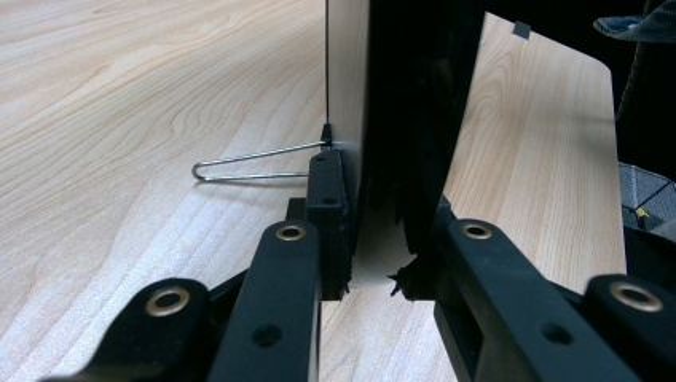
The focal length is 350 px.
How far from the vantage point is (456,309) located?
0.077 m

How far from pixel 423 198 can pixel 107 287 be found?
0.460ft

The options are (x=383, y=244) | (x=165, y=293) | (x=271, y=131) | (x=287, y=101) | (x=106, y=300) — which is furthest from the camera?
(x=287, y=101)

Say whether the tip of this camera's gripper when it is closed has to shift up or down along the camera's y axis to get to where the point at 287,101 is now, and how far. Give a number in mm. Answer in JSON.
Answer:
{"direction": "up", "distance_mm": 60}

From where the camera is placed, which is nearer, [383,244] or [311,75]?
[383,244]

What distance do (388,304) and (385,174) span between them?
0.369ft

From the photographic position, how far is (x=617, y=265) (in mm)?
214

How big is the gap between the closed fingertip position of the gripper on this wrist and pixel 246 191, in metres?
0.099

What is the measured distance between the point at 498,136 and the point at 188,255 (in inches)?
9.48

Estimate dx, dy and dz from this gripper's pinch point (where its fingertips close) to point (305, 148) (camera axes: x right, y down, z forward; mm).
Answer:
(-26, -23, 113)

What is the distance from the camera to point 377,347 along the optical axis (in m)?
0.152

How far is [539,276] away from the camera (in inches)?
2.40

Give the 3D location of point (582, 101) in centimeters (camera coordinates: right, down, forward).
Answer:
(25.0, -9.3, 35.1)

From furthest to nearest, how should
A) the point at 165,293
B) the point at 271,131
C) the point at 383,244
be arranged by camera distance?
the point at 271,131 → the point at 383,244 → the point at 165,293

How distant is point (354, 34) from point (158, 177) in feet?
0.498

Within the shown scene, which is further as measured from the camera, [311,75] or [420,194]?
[311,75]

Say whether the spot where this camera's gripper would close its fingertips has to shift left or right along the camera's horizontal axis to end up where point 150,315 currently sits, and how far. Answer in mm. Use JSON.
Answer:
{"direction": "left", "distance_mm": 36}

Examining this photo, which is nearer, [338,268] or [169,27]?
[338,268]

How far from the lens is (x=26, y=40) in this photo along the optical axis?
9.09 inches

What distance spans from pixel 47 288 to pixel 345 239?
0.135 m

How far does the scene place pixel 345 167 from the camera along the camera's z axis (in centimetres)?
9.8

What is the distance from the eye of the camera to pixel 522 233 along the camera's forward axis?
0.214 meters

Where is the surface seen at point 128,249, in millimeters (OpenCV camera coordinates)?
(-95, 26, 156)

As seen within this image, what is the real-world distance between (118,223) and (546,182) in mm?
272

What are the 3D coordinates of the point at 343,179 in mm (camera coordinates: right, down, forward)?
(2, -4, 100)

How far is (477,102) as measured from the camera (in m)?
0.303

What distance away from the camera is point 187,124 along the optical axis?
0.698ft
